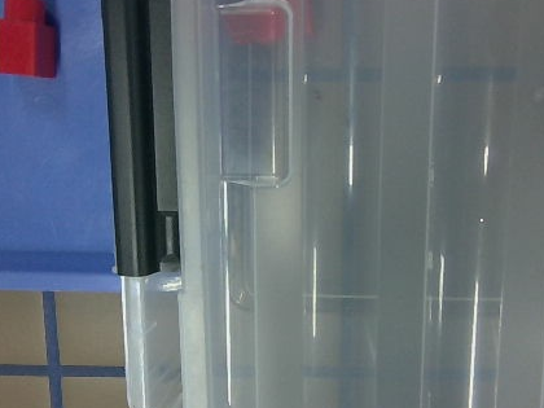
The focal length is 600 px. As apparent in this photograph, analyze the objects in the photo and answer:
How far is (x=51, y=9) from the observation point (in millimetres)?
454

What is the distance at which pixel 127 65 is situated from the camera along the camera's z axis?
279 millimetres

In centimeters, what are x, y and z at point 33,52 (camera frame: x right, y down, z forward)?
(-16.5, -10.5, 43.0)

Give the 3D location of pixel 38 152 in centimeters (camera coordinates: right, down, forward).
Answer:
(-17.8, -3.9, 47.1)

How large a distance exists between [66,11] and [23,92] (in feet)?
0.226

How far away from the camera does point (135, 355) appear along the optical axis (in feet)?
1.013

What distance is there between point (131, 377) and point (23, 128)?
0.243 meters

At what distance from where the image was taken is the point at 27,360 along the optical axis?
0.501m

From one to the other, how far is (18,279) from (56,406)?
12.0 cm

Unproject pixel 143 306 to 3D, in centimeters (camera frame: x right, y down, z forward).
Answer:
(-6.4, 5.1, 30.3)

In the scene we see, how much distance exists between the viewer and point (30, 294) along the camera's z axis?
49.1 centimetres

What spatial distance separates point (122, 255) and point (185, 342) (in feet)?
0.176

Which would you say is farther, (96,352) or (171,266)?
(96,352)

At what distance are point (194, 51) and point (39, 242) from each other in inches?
10.65

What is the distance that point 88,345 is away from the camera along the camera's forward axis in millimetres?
495

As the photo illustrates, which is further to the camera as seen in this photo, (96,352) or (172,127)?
(96,352)

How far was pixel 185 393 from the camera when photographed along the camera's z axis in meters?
0.306

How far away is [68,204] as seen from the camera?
0.476 m

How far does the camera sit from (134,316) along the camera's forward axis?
1.000 feet

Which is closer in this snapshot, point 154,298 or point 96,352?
point 154,298

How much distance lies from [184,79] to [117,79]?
0.100 feet
